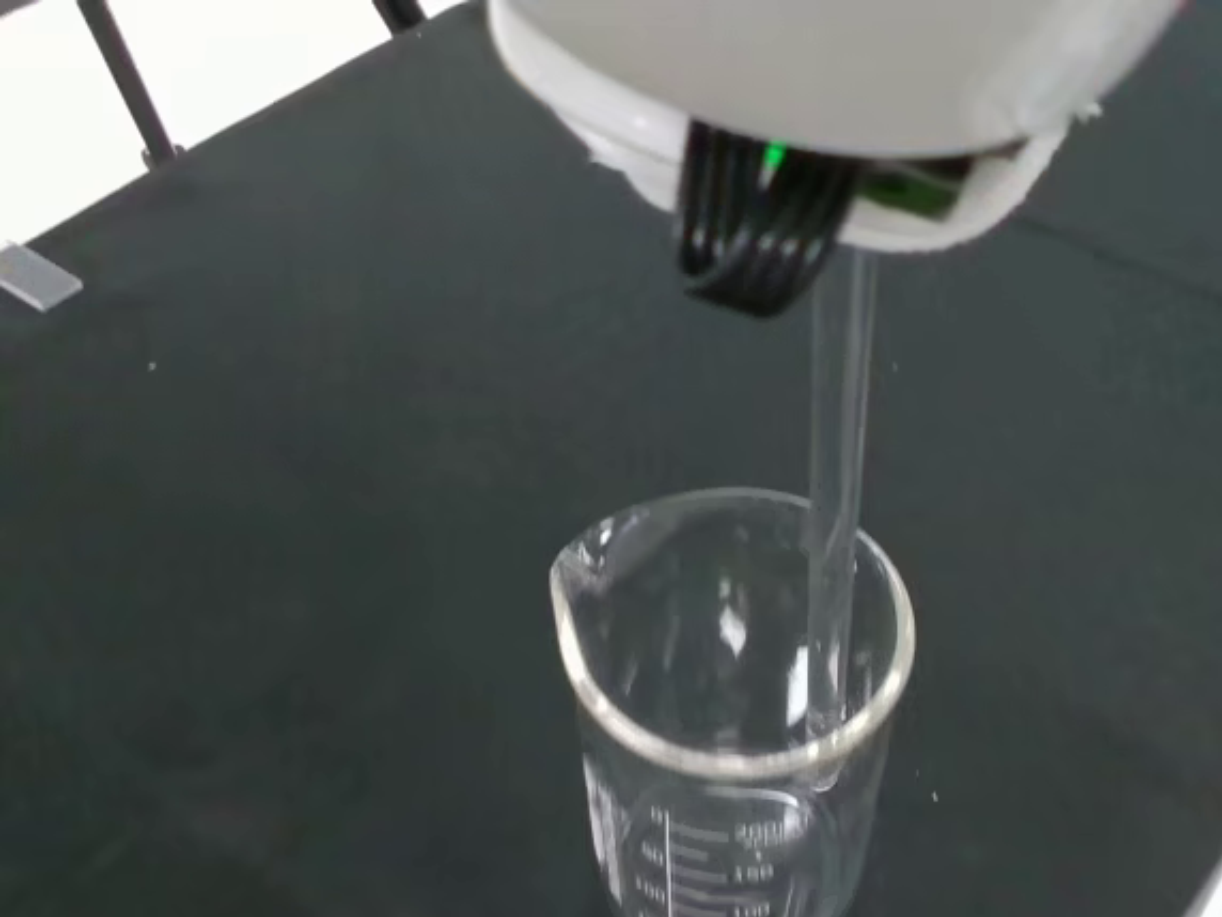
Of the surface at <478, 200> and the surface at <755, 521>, the surface at <755, 521> is higher.
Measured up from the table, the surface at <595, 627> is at 83 mm.
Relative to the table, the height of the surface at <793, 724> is 37 mm.
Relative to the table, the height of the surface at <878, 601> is 92 mm.
